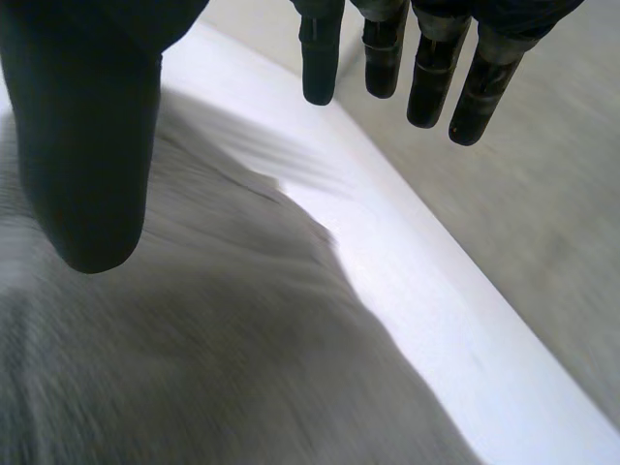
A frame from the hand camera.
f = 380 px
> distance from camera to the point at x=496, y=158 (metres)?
0.626 metres
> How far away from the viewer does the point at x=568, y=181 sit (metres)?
0.551 metres
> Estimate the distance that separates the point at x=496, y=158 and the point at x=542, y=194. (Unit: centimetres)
9.4 centimetres
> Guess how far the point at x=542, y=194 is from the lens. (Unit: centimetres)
57.2 centimetres
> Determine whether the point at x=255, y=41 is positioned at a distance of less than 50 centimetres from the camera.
No
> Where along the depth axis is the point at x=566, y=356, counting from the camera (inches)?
20.6 inches
